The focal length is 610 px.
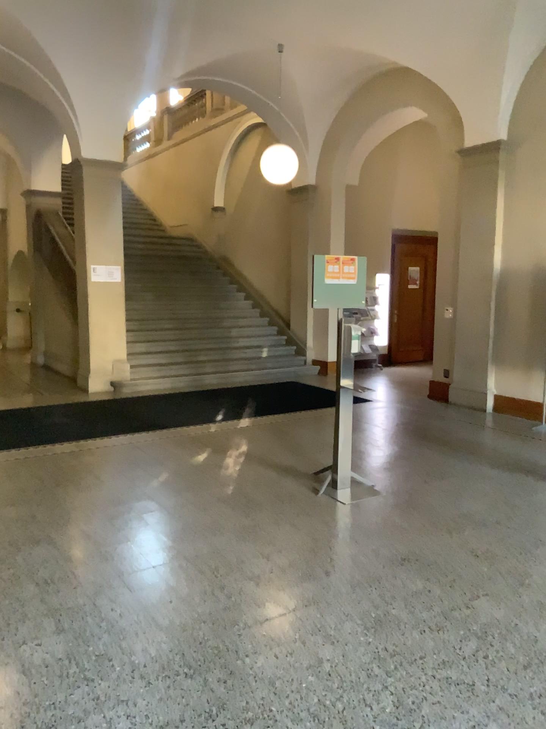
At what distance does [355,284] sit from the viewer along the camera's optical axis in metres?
4.66

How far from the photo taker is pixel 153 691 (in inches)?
92.9

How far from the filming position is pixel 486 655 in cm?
263

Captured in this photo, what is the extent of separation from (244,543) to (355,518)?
0.85 meters

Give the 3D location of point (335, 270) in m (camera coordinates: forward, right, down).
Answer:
(4.57, 0.48, -0.65)

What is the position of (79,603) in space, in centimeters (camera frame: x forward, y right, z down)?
(298, -94, 121)

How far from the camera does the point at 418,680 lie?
246cm

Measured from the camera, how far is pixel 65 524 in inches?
155

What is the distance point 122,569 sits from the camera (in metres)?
3.34

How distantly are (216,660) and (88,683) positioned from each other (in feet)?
1.69

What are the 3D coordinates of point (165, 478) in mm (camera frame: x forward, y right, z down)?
(4914, -865, 985)

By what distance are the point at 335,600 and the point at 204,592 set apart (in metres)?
0.67

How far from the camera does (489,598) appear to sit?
3.09m

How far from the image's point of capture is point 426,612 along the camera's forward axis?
2959mm

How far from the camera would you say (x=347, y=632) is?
278cm
